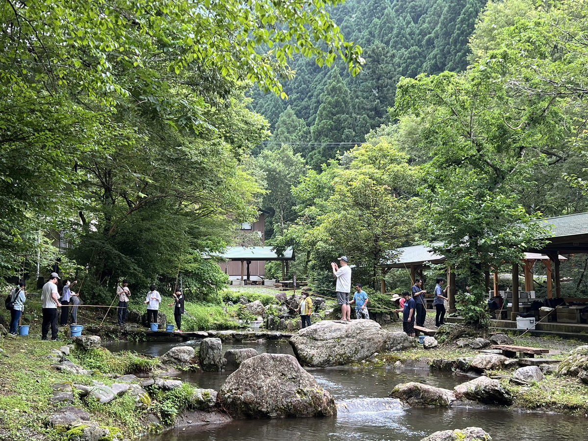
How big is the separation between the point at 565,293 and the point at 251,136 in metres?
18.1

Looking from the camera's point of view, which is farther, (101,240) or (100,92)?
(101,240)

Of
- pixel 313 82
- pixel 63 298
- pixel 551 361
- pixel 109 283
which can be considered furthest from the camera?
pixel 313 82

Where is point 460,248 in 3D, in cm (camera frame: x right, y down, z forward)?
(471, 80, 1401)

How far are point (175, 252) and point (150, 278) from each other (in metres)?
1.56

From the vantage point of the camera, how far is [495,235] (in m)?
13.5

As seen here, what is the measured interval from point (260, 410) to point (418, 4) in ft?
239

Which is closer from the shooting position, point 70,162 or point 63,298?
point 70,162

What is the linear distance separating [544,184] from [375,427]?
21.6 meters

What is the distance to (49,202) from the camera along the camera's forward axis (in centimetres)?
844

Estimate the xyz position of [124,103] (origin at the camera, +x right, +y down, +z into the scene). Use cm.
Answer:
(-351, -241, 1028)

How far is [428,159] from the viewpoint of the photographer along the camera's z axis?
3859 cm

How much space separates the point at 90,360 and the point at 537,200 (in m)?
23.3

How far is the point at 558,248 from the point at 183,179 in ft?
44.1

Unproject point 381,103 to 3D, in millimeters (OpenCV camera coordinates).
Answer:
(11036, -14738, 62432)

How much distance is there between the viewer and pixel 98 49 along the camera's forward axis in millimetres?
7833

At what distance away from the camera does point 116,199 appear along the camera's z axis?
67.7ft

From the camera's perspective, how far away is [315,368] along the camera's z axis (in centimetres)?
1197

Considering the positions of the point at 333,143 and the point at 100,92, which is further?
the point at 333,143

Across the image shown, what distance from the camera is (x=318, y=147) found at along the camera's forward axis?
201 feet

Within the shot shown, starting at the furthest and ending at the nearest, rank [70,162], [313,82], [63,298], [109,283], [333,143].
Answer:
[313,82] > [333,143] > [109,283] > [63,298] > [70,162]

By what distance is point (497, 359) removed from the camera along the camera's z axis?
34.8 feet

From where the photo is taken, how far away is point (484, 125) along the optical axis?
1706 cm
